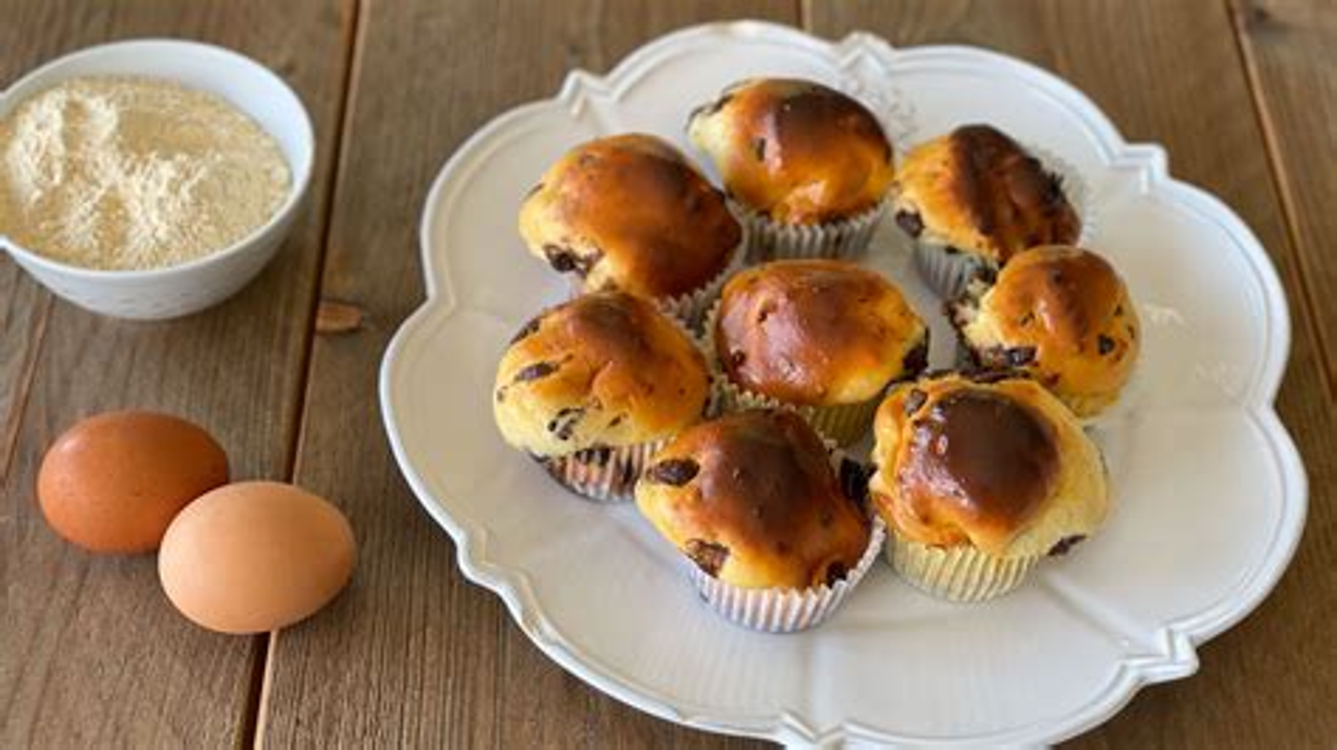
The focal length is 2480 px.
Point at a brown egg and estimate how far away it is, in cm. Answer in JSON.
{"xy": [255, 556], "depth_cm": 69.6}
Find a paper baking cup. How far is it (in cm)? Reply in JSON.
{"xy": [785, 599], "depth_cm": 70.3}
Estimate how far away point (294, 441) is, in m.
0.77
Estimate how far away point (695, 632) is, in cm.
71.6
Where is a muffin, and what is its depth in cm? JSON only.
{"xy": [762, 517], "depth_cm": 69.4}
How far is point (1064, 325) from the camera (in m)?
0.74
